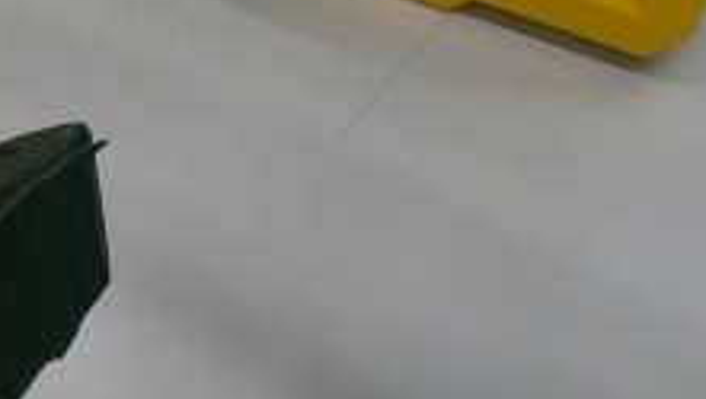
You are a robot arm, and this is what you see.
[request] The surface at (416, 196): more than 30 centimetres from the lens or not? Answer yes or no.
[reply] no
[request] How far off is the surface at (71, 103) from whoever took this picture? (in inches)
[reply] Close to 8.0 inches.
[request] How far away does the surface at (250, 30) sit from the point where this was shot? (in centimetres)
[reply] Approximately 22.8 centimetres.
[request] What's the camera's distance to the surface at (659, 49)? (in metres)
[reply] 0.206 metres or so.
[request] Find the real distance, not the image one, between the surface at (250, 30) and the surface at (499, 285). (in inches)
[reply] I'd say 4.7 inches.
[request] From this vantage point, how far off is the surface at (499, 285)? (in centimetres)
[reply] Depth: 16.7 centimetres.
